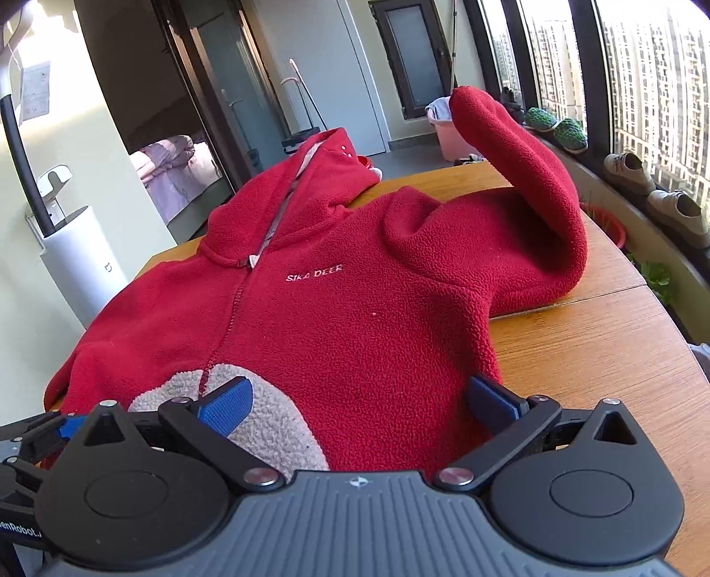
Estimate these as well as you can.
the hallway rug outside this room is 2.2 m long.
Range to the table seen at (599, 346)?
About 14.4 centimetres
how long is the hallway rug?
the hallway rug is 2.2 m long.
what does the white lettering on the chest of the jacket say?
sika deer
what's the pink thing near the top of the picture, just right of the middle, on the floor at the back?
it's a pink bucket with some cloth in it.
So how far away from us is the spot at pixel (312, 37) in this picture?
About 170.1 centimetres
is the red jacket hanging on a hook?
no, it's laid out on the wooden table.
Which is the closer of the two, the spot at pixel (451, 37) or the white cylinder appliance seen at (80, 262)?
The white cylinder appliance seen at (80, 262)
